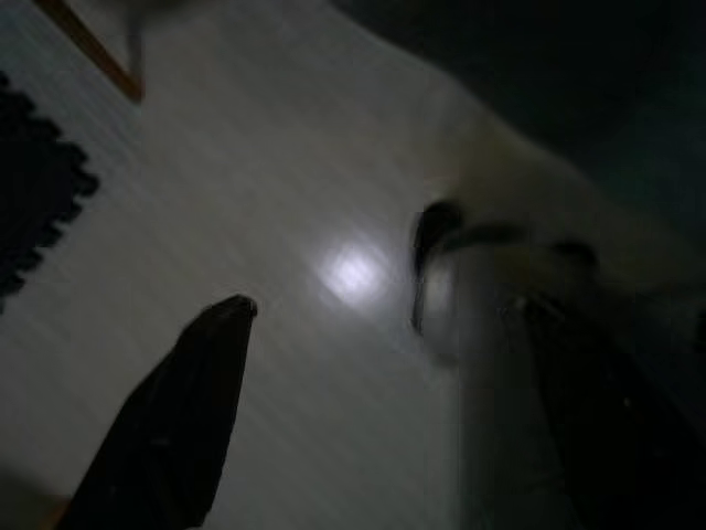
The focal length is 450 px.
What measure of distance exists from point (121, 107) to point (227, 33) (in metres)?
0.171

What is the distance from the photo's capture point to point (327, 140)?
0.585 meters

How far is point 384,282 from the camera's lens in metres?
0.621

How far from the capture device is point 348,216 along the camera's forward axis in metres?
0.606

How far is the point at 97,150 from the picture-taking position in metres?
0.598

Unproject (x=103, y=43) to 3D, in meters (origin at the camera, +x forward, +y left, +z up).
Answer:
(0.577, 0.328, 0.285)

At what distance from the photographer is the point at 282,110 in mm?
583

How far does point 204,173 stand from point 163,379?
1.876 ft

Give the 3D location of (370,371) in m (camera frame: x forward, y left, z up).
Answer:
(0.637, -0.019, -0.152)

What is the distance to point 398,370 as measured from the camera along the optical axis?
0.633 metres

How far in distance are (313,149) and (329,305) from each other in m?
0.212

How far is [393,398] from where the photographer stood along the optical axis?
0.641 m

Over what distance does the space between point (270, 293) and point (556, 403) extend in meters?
0.560

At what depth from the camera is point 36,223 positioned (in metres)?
0.598

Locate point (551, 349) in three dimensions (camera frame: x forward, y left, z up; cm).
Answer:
(9.6, -4.1, -1.8)

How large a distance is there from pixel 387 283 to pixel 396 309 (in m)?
0.038

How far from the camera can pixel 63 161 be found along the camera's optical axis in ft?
1.937

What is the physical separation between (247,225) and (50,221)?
269mm
